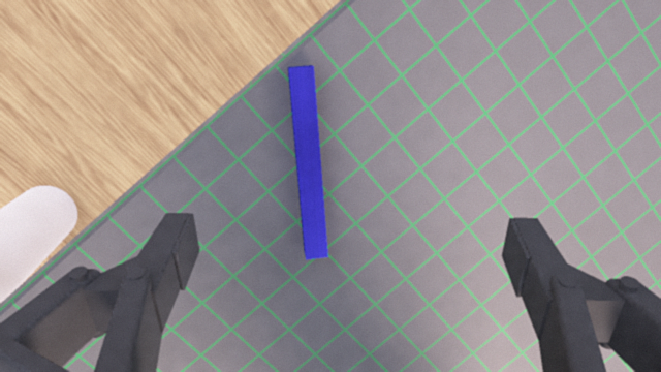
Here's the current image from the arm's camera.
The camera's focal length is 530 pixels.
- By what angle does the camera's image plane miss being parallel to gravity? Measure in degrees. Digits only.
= 73
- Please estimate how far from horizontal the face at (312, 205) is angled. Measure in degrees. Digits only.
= 0
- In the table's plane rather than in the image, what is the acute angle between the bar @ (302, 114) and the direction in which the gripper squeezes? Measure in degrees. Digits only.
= 86
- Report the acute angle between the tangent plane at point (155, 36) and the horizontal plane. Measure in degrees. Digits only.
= 0
